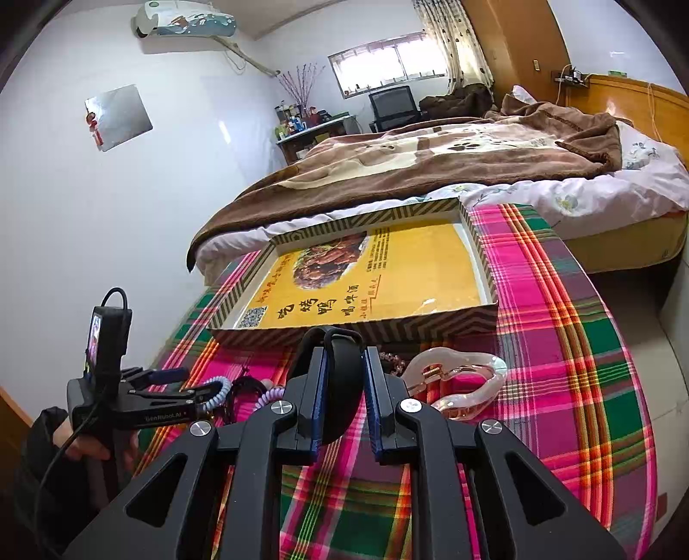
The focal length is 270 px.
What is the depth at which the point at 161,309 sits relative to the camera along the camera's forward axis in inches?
47.99

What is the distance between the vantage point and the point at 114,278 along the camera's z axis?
963 millimetres

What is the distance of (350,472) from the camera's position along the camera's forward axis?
156mm

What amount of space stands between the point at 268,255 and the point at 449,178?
0.504 m

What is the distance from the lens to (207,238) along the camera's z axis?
81.5cm

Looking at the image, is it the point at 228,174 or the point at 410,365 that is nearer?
the point at 410,365

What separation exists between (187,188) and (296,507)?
1770 millimetres

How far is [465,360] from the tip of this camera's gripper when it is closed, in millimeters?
88

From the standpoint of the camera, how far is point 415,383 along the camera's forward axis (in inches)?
6.47

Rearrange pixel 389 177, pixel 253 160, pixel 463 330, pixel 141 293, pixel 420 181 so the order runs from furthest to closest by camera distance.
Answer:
pixel 253 160 > pixel 141 293 > pixel 389 177 > pixel 420 181 > pixel 463 330

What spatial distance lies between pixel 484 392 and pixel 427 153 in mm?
989

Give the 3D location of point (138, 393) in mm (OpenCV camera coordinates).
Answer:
(-182, 93, 172)

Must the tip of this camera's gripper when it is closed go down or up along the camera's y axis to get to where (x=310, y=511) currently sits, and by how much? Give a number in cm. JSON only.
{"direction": "down", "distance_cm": 12.1}

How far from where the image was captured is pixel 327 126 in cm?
224.8

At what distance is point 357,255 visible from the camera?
371mm

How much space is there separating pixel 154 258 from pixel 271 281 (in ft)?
4.029

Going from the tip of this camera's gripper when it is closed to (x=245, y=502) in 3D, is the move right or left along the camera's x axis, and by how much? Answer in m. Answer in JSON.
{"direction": "left", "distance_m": 0.021}

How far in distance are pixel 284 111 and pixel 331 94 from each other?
525 millimetres

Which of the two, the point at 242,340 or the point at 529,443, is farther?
the point at 242,340

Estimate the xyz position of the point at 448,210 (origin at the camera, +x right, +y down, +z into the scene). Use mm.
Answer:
(159, -118, 364)

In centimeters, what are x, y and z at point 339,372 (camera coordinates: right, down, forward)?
(-0.1, 3.5, 10.9)

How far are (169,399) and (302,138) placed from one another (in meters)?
2.742

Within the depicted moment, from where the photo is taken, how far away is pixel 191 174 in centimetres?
141.8

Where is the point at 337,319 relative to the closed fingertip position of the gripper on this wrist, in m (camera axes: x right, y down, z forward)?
(-0.006, -0.004, 0.154)

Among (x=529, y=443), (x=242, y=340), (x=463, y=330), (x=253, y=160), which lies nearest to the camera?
(x=529, y=443)

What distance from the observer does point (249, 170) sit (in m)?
1.948

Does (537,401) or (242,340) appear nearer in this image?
(537,401)
